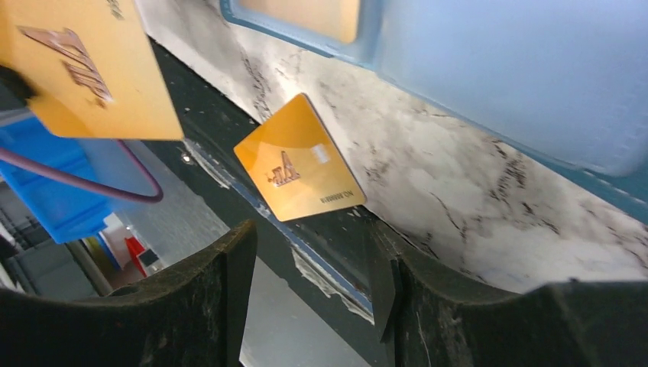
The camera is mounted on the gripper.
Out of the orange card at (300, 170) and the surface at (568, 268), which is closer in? surface at (568, 268)
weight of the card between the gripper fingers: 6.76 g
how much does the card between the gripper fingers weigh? 6.76 g
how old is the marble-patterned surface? can't tell from a photo
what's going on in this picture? a black two-fingered gripper is over the edge of a marble-patterned surface with orange cards and pale blue plastic containers around it.
